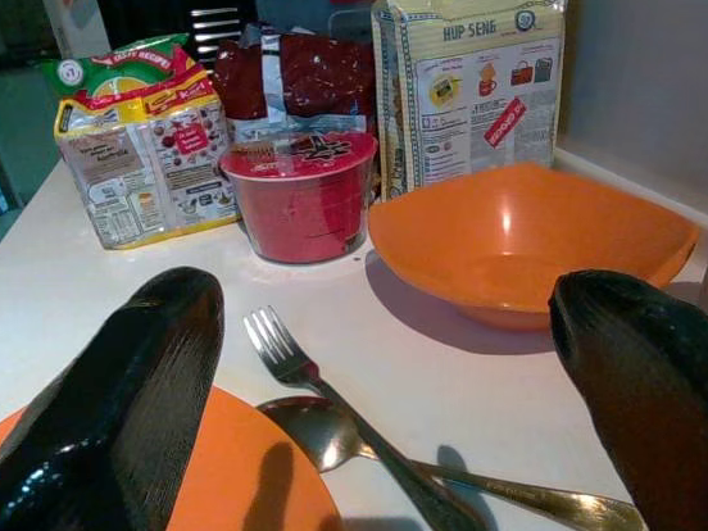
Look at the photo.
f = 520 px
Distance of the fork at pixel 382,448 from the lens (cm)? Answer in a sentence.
The depth of the fork at pixel 382,448 is 26.2 cm.
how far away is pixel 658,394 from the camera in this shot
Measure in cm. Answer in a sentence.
Pixel 658,394 has a depth from the camera of 7.2 cm.
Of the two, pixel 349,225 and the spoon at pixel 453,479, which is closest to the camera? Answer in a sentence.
Of pixel 349,225 and the spoon at pixel 453,479, the shallower in depth is the spoon at pixel 453,479.
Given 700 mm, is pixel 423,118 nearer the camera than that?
Yes
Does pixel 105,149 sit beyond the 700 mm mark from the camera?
No
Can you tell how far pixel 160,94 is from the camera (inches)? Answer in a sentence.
From where the picture was taken, pixel 160,94 is about 18.4 in away.
